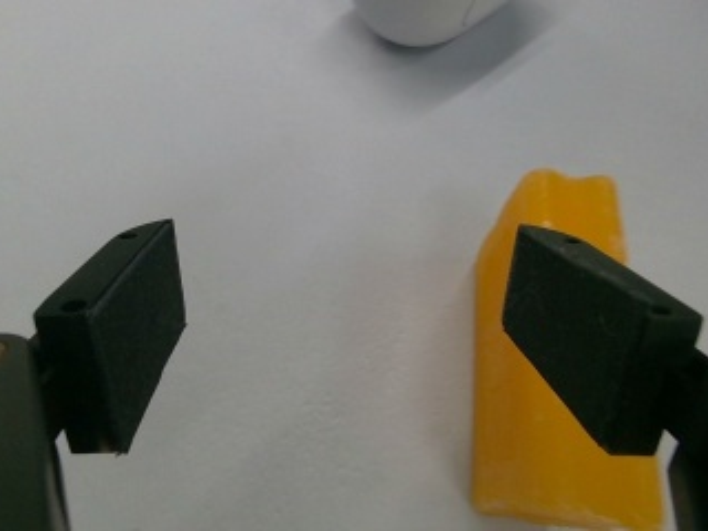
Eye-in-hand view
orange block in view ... yes
